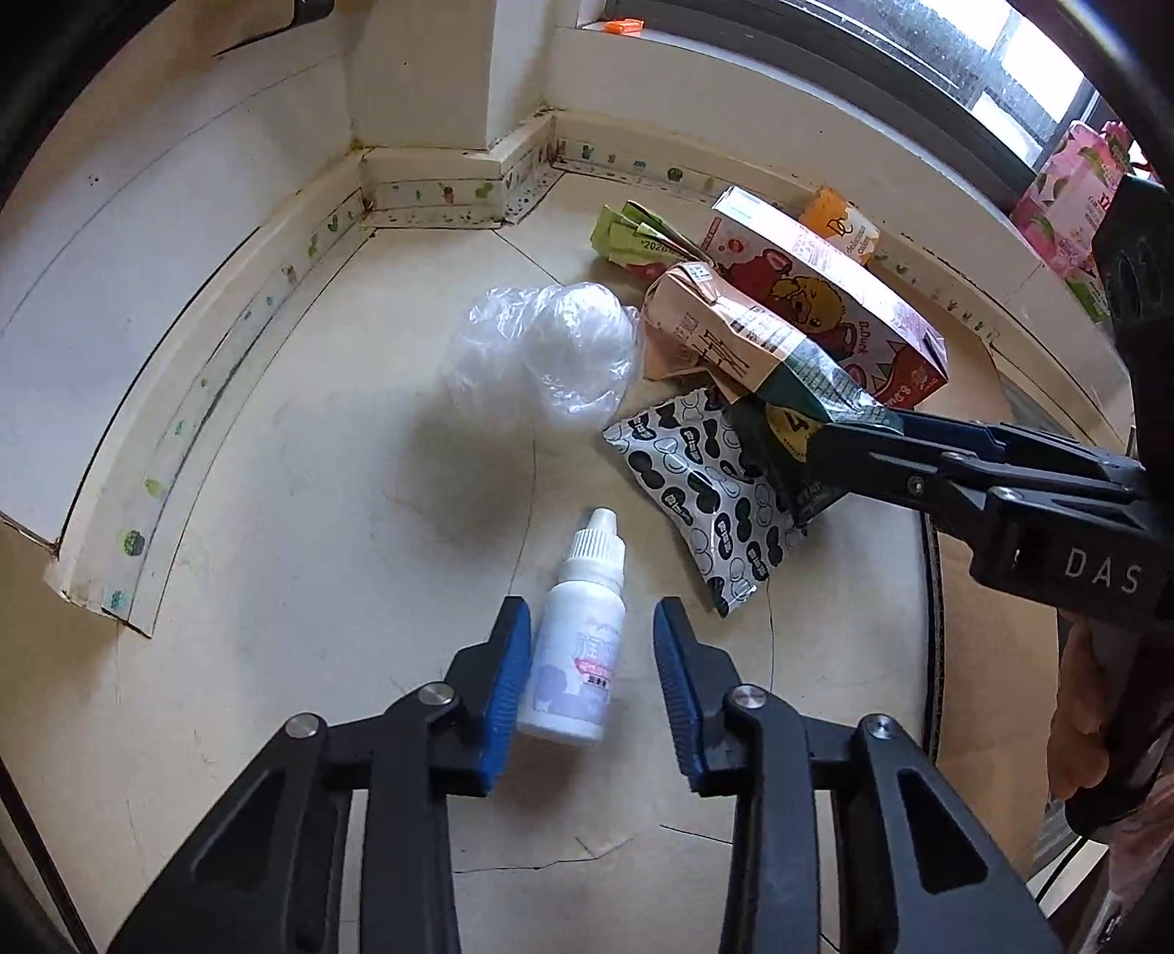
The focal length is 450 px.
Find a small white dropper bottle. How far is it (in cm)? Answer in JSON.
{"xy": [569, 648], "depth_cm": 11.2}
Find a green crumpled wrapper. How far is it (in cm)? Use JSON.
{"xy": [632, 234], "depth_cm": 17.4}
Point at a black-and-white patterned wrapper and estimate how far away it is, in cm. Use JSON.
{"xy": [698, 492], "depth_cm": 14.3}
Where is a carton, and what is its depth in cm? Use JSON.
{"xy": [732, 332], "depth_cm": 14.3}
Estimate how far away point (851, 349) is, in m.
0.179
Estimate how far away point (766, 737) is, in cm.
6.4
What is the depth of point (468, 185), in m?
0.200
